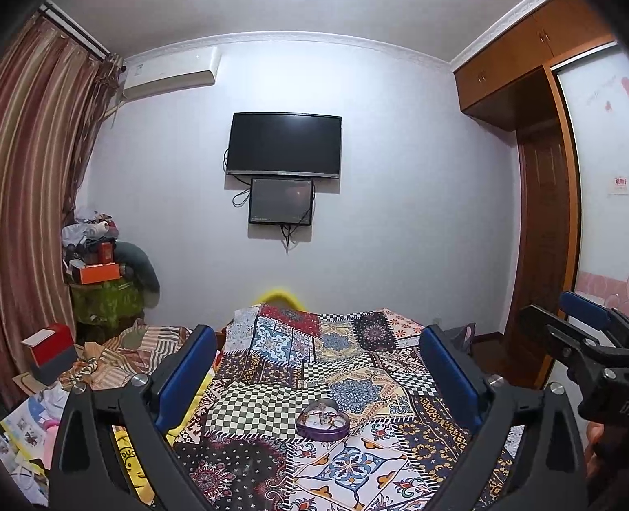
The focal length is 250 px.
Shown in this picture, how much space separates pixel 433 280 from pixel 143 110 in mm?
2677

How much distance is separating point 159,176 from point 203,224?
1.701 ft

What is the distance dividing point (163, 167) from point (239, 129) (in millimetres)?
623

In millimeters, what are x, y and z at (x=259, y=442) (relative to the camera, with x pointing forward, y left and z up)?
(356, 101, -342)

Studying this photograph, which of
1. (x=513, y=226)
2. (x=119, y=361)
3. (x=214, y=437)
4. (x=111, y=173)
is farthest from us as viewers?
(x=513, y=226)

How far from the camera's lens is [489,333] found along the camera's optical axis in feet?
6.23

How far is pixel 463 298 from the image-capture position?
1809 millimetres

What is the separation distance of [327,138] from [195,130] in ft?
3.09

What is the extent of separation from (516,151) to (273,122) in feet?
7.14

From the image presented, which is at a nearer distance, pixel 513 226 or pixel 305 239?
pixel 305 239

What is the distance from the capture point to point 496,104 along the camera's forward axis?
127.6 cm

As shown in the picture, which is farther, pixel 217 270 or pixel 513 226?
pixel 513 226

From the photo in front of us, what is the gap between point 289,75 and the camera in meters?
1.48

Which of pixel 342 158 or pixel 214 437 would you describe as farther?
pixel 342 158

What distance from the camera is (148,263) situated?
1.44 m

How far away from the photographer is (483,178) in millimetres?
1696

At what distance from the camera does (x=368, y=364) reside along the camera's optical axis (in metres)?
0.66

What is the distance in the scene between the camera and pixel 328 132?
4.898 feet

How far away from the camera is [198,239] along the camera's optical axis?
1.57 meters

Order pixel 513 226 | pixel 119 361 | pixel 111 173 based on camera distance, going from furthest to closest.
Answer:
pixel 513 226 → pixel 111 173 → pixel 119 361

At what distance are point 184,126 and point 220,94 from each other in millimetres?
348

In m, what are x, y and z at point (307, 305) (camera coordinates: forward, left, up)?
(1.695, 0.051, -0.339)

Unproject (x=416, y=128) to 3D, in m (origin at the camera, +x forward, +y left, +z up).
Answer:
(1.602, -0.761, 0.962)
